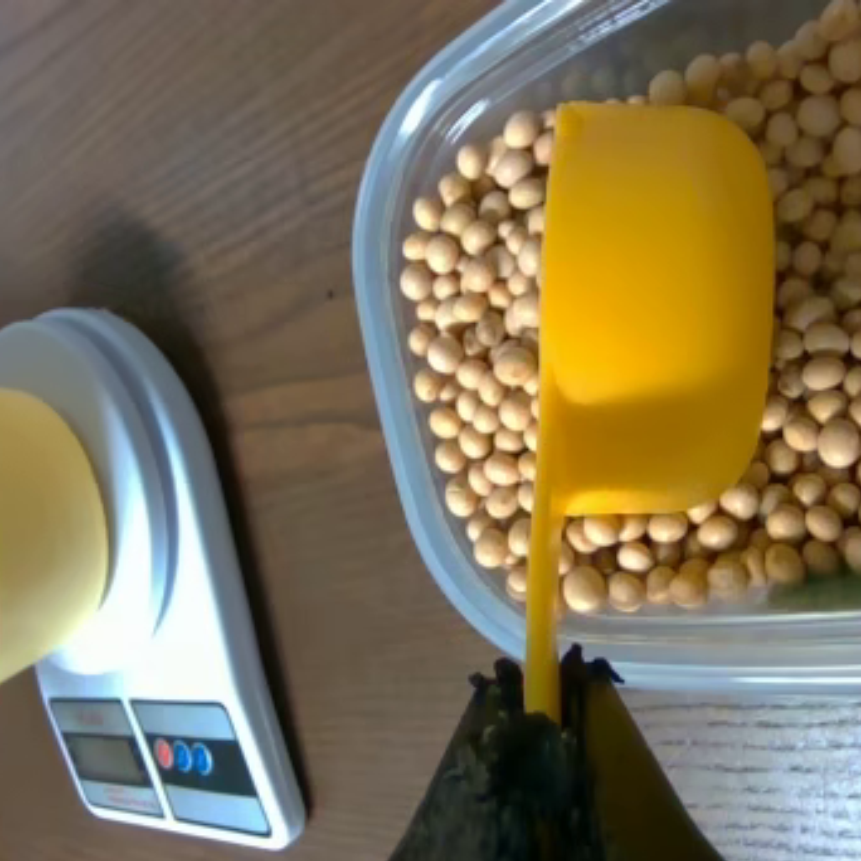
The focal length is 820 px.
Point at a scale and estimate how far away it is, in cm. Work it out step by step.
Pixel: (154, 691)
Edge pixels: (57, 309), (193, 833)
Size in the image = √((193 - 57)² + (833 - 309)²) = 541 px
Real size ≈ 21.7 cm
Depth = focal length × real size / size in the image = 820 × 21.7 / 541 = 32.9 cm
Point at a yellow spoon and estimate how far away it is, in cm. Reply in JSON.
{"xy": [658, 235], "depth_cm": 11.2}
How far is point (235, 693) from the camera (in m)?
0.291
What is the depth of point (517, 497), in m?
0.151
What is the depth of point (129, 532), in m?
0.288
